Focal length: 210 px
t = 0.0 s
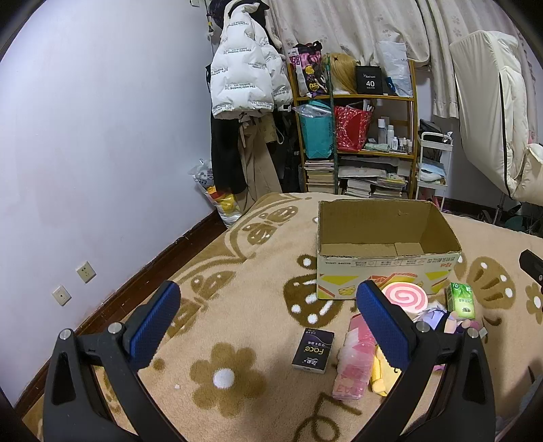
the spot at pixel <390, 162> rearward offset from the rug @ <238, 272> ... 63.1 cm
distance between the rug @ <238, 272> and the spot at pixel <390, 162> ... 110.4 cm
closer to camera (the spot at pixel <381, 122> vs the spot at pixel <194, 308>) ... the spot at pixel <194, 308>
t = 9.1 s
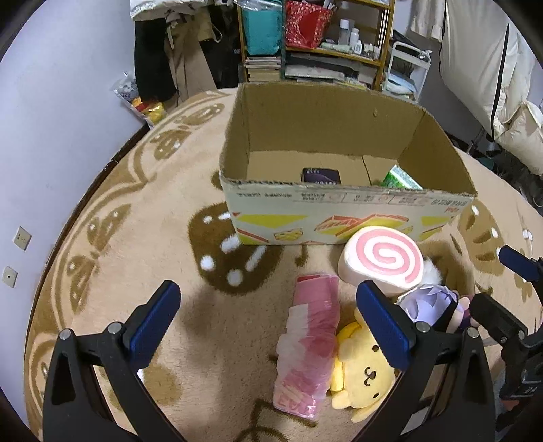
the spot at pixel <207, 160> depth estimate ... 28.8 cm
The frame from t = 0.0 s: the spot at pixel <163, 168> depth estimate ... 108.5 cm
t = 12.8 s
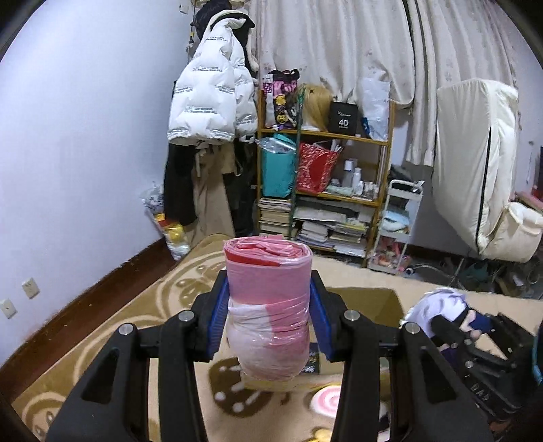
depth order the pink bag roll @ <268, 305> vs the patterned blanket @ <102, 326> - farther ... the patterned blanket
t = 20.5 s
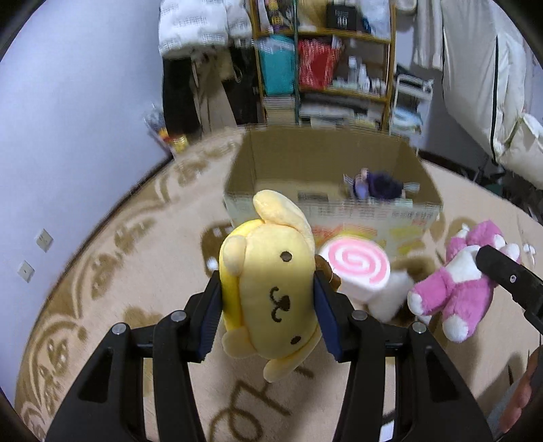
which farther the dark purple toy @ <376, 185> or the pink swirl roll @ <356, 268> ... the dark purple toy
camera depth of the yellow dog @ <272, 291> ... 10.3 cm
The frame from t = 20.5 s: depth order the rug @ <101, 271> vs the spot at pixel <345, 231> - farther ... the rug @ <101, 271>
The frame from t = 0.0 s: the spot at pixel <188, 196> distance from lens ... 127.3 cm
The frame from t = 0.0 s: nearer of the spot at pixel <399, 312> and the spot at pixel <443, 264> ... the spot at pixel <399, 312>
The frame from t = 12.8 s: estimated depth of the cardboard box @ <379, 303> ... 32.2 cm
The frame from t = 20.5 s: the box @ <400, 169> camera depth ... 27.5 cm
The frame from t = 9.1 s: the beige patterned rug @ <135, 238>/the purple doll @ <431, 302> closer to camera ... the purple doll
